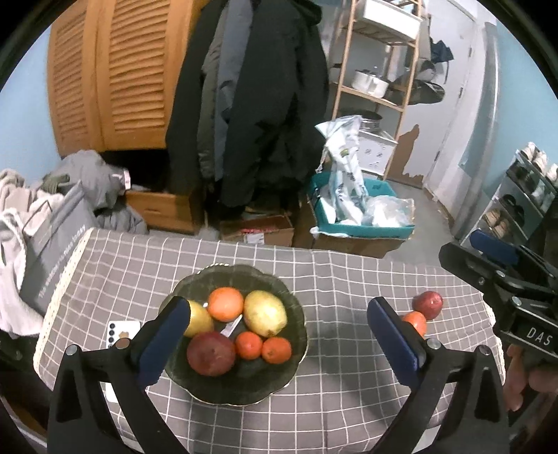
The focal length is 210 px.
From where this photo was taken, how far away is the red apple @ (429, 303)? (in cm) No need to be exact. ~36 cm.
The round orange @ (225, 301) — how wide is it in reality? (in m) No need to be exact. ~0.06 m.
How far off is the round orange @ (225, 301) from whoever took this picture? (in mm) ~321 mm.
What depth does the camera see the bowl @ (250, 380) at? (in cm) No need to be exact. ~28 cm.
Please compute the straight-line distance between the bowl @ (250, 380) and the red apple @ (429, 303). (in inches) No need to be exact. ~15 in.
